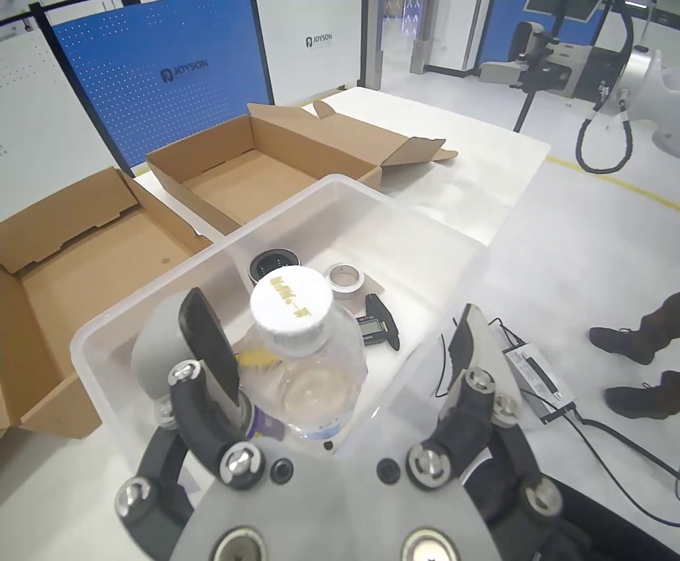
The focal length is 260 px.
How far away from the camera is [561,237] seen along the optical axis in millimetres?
1444

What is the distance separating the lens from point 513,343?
1026mm

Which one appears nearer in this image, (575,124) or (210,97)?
(210,97)

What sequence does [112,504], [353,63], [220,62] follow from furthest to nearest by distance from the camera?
[353,63]
[220,62]
[112,504]

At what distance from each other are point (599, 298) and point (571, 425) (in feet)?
2.386

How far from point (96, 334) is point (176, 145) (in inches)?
15.11

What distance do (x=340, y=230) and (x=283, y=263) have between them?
12.8cm

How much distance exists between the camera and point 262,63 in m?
2.193

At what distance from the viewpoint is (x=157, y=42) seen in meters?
1.593

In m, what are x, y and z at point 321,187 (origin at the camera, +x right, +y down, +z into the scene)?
(-0.015, -0.115, 0.278)

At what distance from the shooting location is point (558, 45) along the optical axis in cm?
26.3

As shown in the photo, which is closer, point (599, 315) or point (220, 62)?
point (599, 315)

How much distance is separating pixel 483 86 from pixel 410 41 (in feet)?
4.133

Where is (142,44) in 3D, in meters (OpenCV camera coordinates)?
(-1.309, -1.674, 1.541)

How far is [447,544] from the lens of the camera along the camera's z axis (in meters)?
0.046

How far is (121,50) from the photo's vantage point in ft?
4.877

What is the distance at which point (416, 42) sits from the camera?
338.6 cm

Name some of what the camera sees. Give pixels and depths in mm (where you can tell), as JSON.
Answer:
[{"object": "bottle", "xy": [290, 302]}, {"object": "caliper", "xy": [381, 326], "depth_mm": 275}, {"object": "pale ring", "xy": [344, 279]}, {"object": "clear bin", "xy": [404, 210]}]
